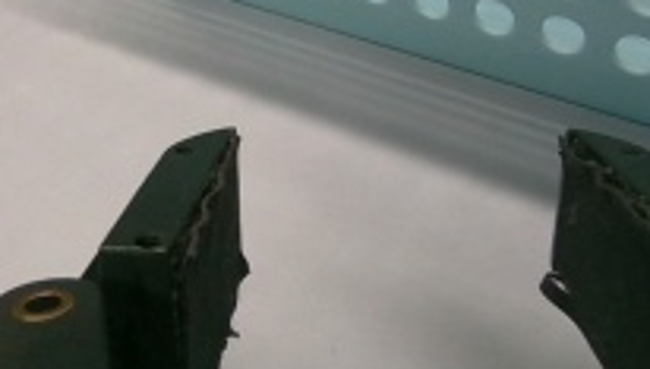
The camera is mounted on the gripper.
What distance separates pixel (86, 234) from the camera in cm? A rough figure will do.
Answer:
16 centimeters
What distance separates pixel (373, 80) from the camera in cm? A rough figure will do.
Answer:
17 centimeters
What distance separates pixel (361, 184) from the camera in cm? A rough figure will do.
Answer:
15 centimeters
What distance separates pixel (181, 80) from the camera in cm? A rough figure will do.
Answer:
18 centimeters
What distance separates pixel (585, 175) from the camera in cm? A rough figure will do.
Answer:
9 centimeters
What distance separates pixel (405, 323) from the camera in cm? A rough figure will do.
Answer:
13 centimeters
